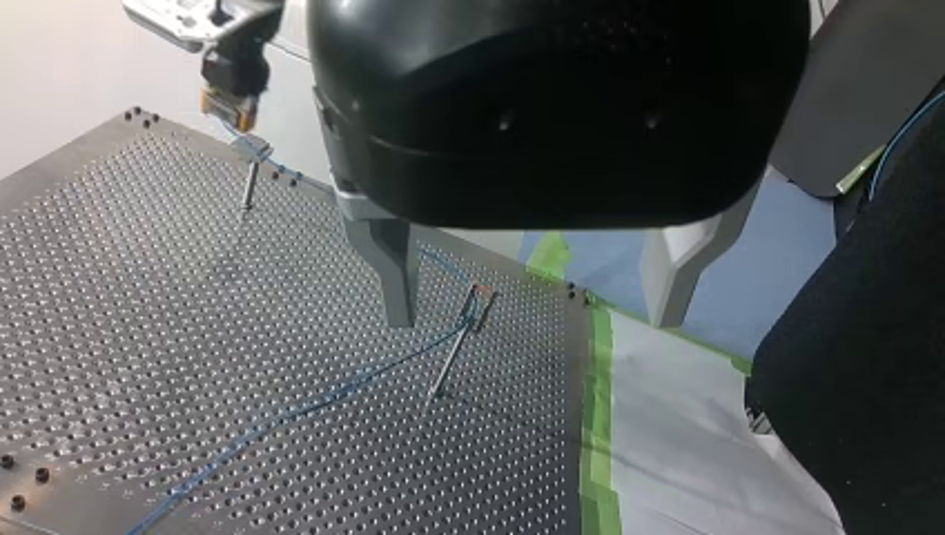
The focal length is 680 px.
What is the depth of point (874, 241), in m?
1.00
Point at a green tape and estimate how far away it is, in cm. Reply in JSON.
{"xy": [549, 261], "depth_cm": 119.4}
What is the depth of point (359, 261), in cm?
99.5
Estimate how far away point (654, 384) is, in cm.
104.2
